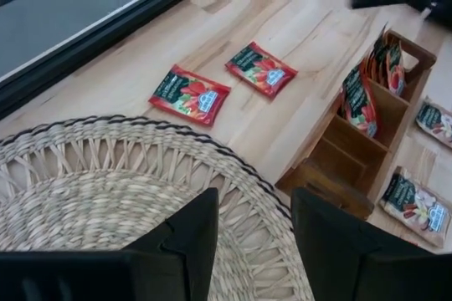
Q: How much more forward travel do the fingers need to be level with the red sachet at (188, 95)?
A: 21.3 cm
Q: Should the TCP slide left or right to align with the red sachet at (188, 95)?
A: left
